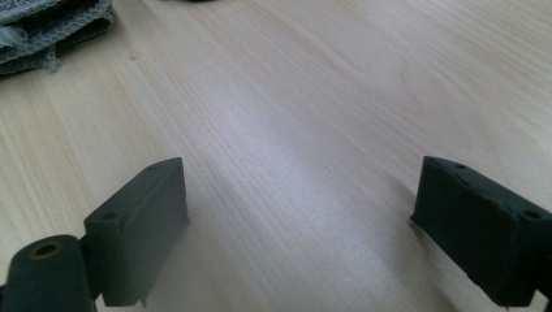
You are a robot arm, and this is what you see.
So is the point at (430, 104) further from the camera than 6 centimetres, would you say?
yes

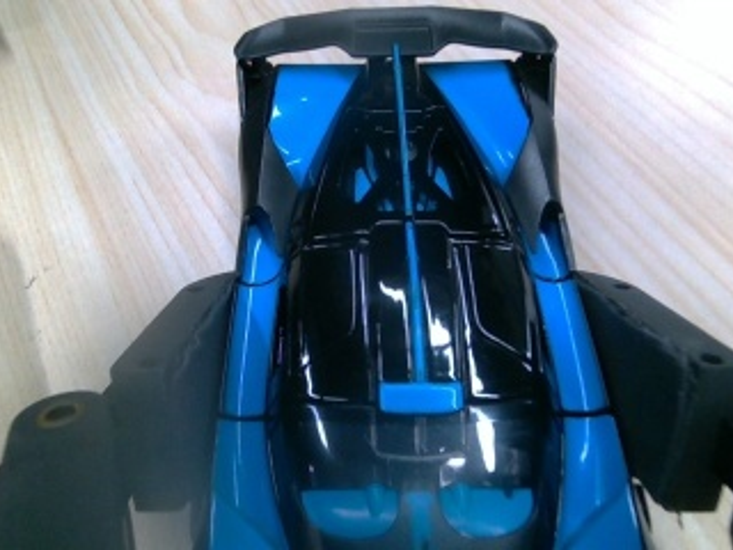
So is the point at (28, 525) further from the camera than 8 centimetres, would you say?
no

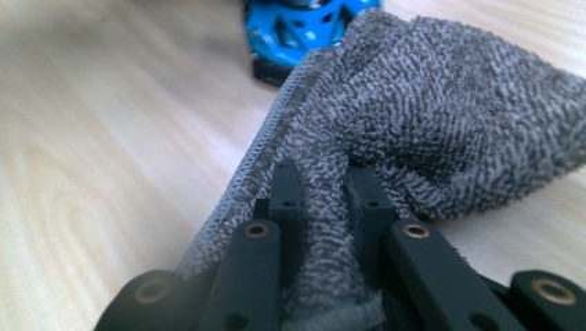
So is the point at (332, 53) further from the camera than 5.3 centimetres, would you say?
yes

